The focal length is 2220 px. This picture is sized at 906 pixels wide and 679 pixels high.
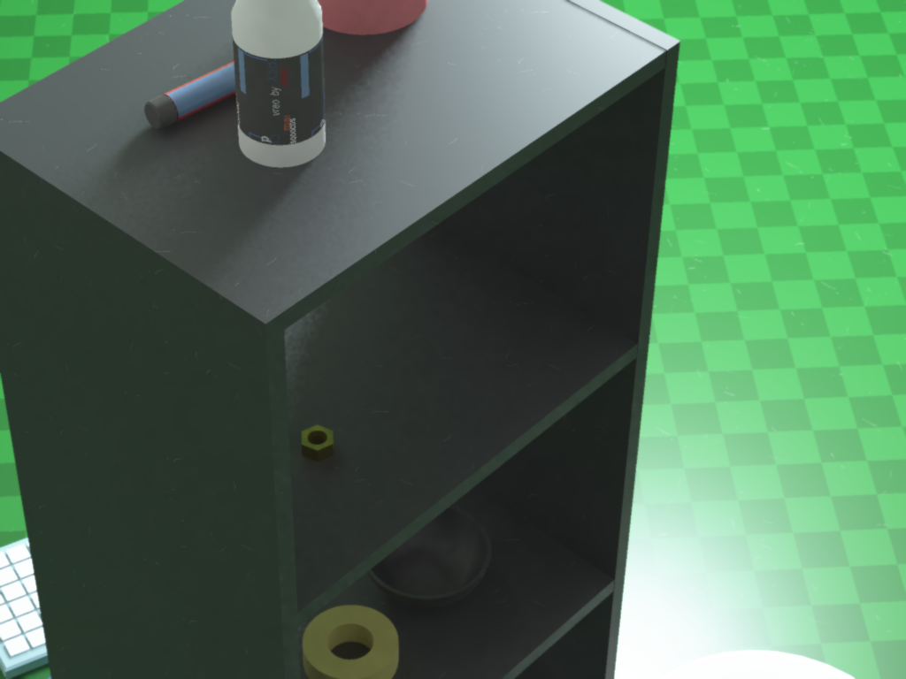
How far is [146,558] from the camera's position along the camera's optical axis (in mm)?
1338

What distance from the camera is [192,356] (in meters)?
1.172

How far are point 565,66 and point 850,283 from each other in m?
1.001

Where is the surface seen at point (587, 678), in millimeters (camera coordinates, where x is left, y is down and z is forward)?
(-102, 257, 1686)

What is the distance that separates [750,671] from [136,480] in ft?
2.320

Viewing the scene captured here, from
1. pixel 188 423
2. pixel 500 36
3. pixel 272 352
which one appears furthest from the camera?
pixel 500 36

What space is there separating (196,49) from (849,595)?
88.5cm

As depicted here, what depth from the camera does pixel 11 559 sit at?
1.899 meters

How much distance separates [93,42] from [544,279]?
3.800 feet

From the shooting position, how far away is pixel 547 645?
1.558 m

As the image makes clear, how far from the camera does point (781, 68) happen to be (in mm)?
2477

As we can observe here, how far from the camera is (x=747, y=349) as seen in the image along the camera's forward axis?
2135 millimetres

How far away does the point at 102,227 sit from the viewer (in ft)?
3.833

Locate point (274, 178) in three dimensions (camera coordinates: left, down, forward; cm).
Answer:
(9.5, -8.6, 119.0)

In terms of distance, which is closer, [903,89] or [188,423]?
[188,423]

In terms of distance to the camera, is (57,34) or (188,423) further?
(57,34)

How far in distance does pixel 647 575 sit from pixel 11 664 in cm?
54.2

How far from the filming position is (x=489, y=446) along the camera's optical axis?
136.7 centimetres

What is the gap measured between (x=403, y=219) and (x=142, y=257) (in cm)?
13.7

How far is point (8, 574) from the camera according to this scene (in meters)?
1.887

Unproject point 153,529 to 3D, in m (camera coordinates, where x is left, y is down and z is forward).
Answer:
(0.177, 0.112, 1.311)

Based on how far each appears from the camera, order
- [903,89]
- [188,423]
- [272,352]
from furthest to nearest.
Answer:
[903,89] > [188,423] > [272,352]

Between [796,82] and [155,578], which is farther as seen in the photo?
[796,82]
